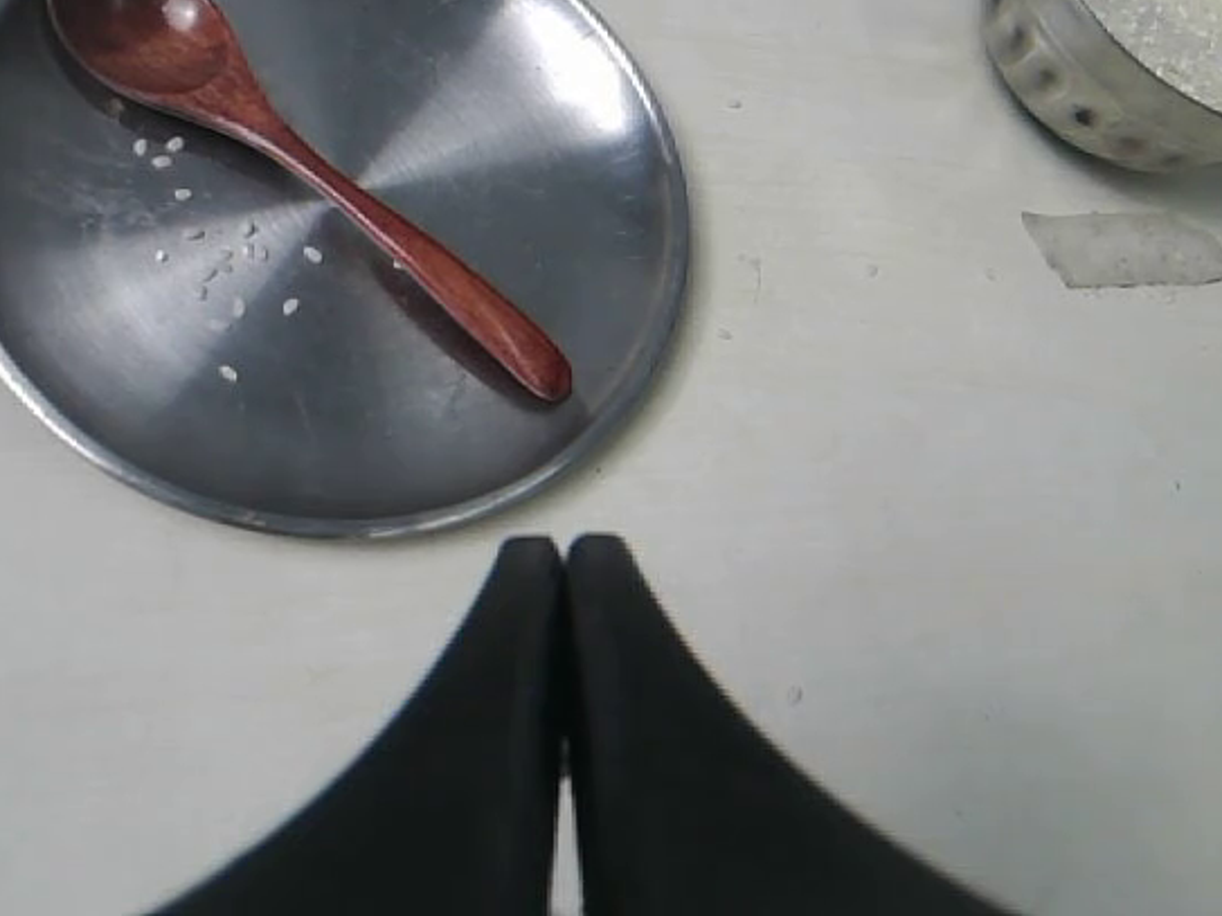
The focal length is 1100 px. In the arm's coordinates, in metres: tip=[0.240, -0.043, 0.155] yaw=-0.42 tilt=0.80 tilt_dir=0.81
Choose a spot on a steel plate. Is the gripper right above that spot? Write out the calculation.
Steel plate: pixel (415, 43)
Where the gripper would land: (334, 706)
Offset right in the image ≈ 0.009 m
Offset up in the image ≈ 0.188 m
Image right, in the arm's axes = (cos(yaw), sin(yaw)) = (cos(-0.42), sin(-0.42)) = (0.913, -0.408)
Image up, in the arm's axes = (-sin(yaw), cos(yaw)) = (0.408, 0.913)
Move = offset right · image right + offset up · image up = 0.009 · (0.913, -0.408) + 0.188 · (0.408, 0.913) = (0.085, 0.168) m
Target = tip + move = (0.240, -0.043) + (0.085, 0.168) = (0.325, 0.125) m
Distance to move = √(0.085² + 0.168²) = 0.188 m
Lined up (within 0.02 m)? 0.188 ≥ 0.02, so no
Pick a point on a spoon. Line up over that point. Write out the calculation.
Spoon: pixel (151, 37)
Where the gripper would land: (334, 706)
Offset right in the image ≈ -0.063 m
Offset up in the image ≈ 0.171 m
Image right, in the arm's axes = (cos(yaw), sin(yaw)) = (cos(-0.42), sin(-0.42)) = (0.913, -0.408)
Image up, in the arm's axes = (-sin(yaw), cos(yaw)) = (0.408, 0.913)
Move = offset right · image right + offset up · image up = -0.063 · (0.913, -0.408) + 0.171 · (0.408, 0.913) = (0.012, 0.182) m
Target = tip + move = (0.240, -0.043) + (0.012, 0.182) = (0.252, 0.139) m
Distance to move = √(0.012² + 0.182²) = 0.182 m
Already lined up (within 0.02 m)? 0.182 ≥ 0.02, so no
